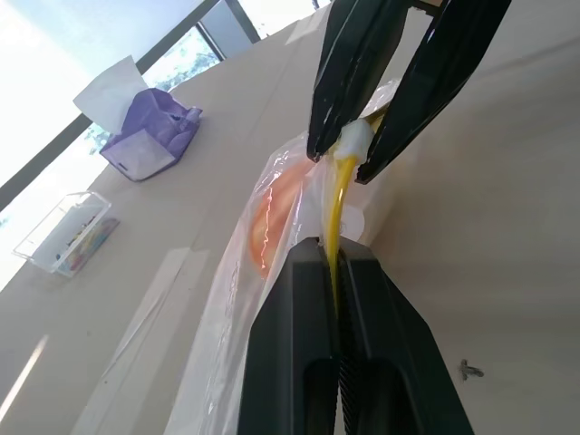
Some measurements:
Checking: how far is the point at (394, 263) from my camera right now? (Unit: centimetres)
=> 18.0 centimetres
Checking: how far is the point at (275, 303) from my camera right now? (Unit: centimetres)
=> 7.0 centimetres
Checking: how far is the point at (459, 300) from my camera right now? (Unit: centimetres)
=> 15.0 centimetres
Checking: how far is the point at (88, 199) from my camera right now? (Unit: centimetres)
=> 47.3 centimetres
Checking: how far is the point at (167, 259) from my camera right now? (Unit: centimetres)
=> 31.6 centimetres
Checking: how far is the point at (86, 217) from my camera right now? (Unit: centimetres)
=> 46.5 centimetres
